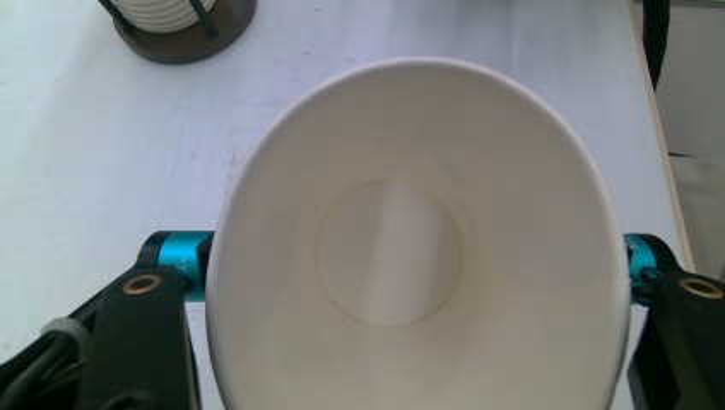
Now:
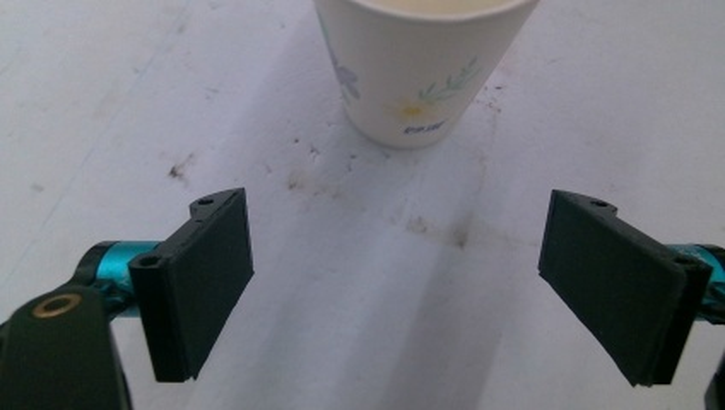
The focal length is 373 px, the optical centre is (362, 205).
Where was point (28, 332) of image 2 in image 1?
on the gripper
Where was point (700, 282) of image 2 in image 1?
on the gripper
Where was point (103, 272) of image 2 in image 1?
on the gripper
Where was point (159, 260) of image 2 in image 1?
on the gripper
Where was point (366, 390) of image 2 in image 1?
out of view
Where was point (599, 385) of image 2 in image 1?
out of view
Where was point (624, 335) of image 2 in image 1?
on the gripper
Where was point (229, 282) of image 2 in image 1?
on the gripper
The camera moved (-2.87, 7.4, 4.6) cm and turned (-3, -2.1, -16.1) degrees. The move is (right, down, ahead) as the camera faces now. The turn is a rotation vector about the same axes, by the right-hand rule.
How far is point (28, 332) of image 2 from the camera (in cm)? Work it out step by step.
Same point in image 1: it moves with the camera, so can't triangulate
Depth: about 5.7 cm
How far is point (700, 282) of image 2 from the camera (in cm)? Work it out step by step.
Same point in image 1: it moves with the camera, so can't triangulate
Depth: about 6.2 cm
